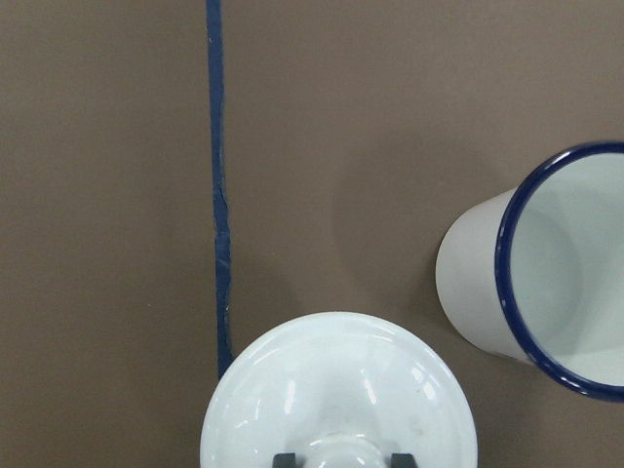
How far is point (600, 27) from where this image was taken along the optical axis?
1.000 feet

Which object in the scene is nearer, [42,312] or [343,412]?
[343,412]

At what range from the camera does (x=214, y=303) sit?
268 mm

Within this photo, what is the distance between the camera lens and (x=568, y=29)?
0.303m

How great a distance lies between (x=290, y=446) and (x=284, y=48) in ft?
0.758

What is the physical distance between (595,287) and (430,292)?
0.100 meters

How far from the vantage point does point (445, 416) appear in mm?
173

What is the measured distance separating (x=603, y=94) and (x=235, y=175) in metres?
0.248

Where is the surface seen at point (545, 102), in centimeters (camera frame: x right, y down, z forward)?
(15.2, -8.8, 29.6)

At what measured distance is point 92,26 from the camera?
0.281 m

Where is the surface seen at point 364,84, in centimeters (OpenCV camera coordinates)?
(3.3, -9.7, 28.9)

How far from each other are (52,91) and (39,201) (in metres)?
0.068

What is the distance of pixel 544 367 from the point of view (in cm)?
18.4

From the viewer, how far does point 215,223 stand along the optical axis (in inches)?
10.76

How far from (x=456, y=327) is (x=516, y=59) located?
17.9 cm

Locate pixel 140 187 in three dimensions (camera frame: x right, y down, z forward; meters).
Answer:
(-0.103, -0.029, 0.272)

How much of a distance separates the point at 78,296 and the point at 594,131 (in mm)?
339

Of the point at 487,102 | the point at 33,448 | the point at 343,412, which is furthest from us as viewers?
the point at 487,102

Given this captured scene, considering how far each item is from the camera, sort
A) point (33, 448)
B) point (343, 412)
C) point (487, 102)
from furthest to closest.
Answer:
1. point (487, 102)
2. point (33, 448)
3. point (343, 412)

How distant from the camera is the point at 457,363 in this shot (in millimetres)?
273

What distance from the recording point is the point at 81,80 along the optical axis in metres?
0.277

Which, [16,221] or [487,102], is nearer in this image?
[16,221]

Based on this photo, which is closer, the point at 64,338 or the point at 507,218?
the point at 507,218
